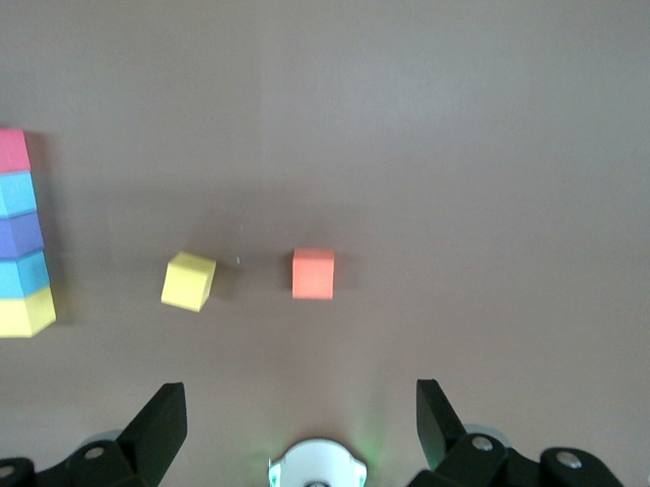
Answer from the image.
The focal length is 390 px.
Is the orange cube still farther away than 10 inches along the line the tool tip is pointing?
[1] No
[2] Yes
2

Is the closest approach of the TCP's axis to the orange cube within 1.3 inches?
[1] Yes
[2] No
1

